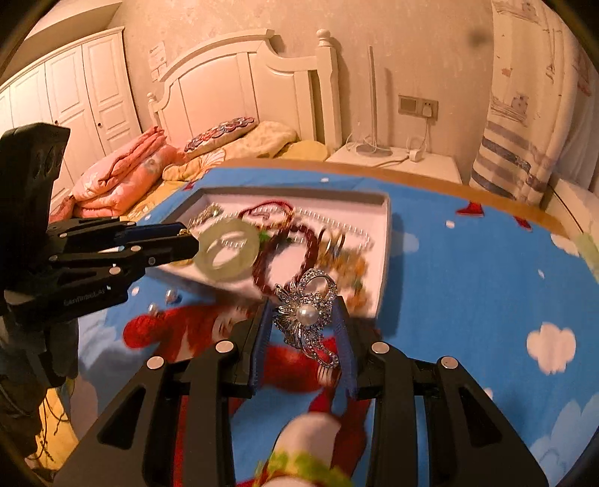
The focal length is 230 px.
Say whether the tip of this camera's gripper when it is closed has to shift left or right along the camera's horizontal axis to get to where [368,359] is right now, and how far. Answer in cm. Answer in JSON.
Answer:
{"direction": "right", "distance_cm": 2.3}

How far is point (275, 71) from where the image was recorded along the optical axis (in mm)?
868

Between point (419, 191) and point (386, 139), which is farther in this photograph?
point (386, 139)

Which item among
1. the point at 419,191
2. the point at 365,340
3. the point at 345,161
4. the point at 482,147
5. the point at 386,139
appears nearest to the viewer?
the point at 365,340

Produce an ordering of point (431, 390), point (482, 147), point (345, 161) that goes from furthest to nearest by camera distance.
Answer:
point (345, 161), point (482, 147), point (431, 390)

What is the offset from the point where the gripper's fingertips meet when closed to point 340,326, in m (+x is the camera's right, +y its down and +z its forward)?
(0.016, -0.002, -0.033)

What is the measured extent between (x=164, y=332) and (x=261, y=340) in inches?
6.48

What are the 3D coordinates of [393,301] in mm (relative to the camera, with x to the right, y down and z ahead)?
(82, 47, 190)

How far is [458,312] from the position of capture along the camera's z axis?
6.56 inches

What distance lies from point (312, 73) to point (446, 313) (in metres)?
1.066

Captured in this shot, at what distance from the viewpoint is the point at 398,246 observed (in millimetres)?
240

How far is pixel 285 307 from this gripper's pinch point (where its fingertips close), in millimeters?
12

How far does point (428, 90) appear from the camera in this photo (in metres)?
0.679

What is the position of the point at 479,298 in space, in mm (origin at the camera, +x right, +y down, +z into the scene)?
(172, 49, 171)

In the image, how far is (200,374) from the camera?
61mm

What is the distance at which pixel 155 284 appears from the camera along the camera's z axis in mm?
240

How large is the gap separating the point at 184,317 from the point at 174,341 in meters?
0.028

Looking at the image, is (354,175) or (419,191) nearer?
(419,191)

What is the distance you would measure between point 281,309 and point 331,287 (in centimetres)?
3.1

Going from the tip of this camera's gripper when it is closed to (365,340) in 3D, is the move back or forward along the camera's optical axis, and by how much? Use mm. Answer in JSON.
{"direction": "back", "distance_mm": 46}

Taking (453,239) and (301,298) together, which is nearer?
(301,298)

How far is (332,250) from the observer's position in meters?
0.222

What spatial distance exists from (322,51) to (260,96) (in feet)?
1.391

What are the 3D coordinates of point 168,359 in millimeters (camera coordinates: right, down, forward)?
(-120, 101, 166)

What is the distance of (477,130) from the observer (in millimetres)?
666

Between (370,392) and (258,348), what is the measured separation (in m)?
0.044

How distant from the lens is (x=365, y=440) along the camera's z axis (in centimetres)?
10.8
